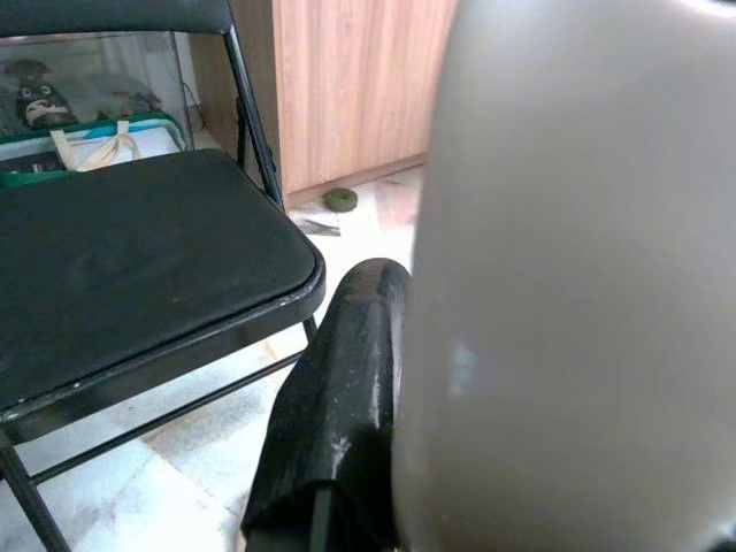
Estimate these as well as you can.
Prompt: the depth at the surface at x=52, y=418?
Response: Looks like 39.7 cm.

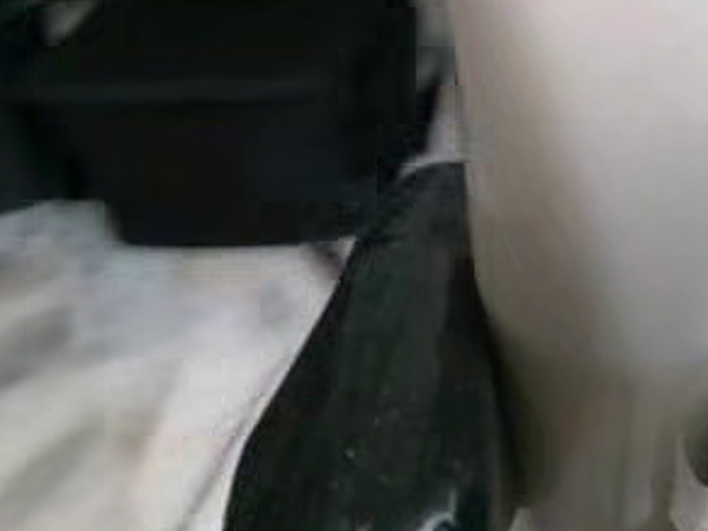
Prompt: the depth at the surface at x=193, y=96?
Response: Looks like 106.3 cm.

